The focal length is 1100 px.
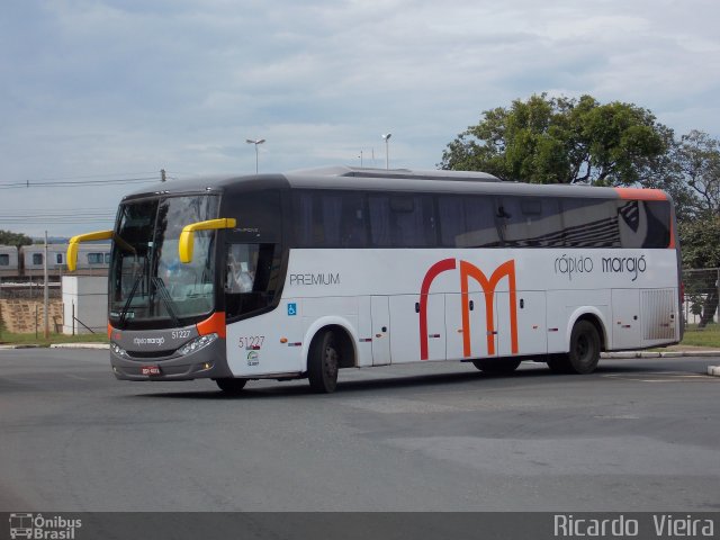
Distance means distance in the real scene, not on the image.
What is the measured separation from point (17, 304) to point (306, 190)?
57.8m

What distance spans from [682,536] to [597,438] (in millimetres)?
4888

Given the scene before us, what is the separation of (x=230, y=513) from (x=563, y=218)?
15330 mm

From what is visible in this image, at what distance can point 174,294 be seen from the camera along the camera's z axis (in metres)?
17.4

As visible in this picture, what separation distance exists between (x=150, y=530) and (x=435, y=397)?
1024 cm

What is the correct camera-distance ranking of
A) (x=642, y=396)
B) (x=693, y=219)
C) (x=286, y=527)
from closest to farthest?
(x=286, y=527) → (x=642, y=396) → (x=693, y=219)

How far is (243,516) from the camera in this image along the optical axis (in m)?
8.37

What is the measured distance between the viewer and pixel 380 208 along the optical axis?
19547 mm

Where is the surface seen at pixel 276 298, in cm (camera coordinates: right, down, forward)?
(-137, 47, 1798)

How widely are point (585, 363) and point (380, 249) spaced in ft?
19.5

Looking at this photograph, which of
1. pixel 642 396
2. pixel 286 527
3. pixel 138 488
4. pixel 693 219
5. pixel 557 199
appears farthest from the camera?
pixel 693 219

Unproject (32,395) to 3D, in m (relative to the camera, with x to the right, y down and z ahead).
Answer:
(-5.64, 2.16, 18.97)

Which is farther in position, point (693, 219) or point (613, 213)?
point (693, 219)

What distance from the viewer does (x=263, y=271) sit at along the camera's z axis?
58.6 ft

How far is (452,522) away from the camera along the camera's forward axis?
26.8 ft

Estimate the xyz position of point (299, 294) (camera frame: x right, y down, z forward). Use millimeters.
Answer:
(-1000, 402, 18312)

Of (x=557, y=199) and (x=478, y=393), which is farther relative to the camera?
(x=557, y=199)

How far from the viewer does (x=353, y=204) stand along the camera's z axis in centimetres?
1917

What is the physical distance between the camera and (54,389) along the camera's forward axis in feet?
66.4

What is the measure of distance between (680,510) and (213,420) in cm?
746

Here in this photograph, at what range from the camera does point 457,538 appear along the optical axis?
770 cm

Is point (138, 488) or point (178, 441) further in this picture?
point (178, 441)

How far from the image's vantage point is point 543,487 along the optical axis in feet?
31.6
